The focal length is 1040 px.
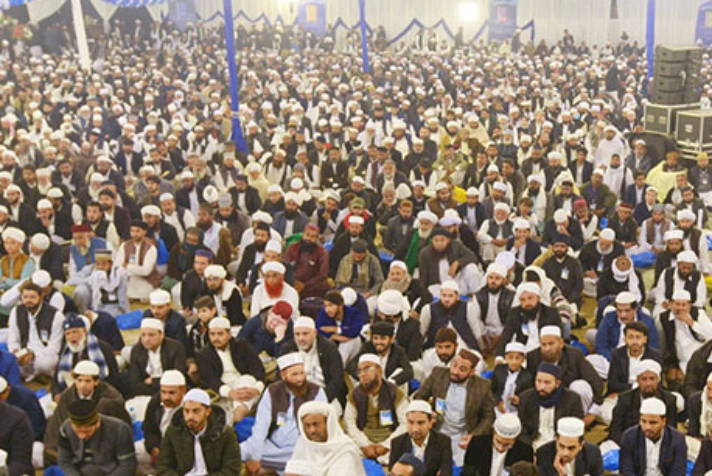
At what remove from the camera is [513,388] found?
262 inches

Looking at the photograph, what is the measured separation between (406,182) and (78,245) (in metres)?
4.97

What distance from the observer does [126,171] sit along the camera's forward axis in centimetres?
1509

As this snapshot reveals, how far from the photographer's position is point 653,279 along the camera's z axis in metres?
10.1

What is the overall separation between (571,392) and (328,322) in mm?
2519

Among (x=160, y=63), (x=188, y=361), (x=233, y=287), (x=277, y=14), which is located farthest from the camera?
(x=277, y=14)

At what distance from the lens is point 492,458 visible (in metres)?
5.85

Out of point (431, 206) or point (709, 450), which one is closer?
point (709, 450)

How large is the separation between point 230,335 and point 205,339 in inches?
6.7

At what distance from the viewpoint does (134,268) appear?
9573mm

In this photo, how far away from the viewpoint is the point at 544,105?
2163 cm

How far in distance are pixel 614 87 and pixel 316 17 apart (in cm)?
1435

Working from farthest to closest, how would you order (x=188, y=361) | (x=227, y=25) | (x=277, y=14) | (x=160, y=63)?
1. (x=277, y=14)
2. (x=160, y=63)
3. (x=227, y=25)
4. (x=188, y=361)

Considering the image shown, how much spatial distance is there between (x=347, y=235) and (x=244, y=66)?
19.2 metres

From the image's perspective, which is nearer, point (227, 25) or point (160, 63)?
point (227, 25)

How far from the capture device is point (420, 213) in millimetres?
10270

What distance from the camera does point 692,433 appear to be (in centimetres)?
621

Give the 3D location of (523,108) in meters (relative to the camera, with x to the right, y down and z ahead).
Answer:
(3.26, -2.52, 20.11)

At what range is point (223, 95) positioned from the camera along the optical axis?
78.6 feet

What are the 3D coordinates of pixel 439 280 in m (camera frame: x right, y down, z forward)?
(0.73, 0.37, 9.00)

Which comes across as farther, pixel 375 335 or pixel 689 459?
pixel 375 335

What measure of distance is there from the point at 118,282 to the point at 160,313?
2.57m

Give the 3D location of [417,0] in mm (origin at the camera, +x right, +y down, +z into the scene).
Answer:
(2119, -7871, 35272)
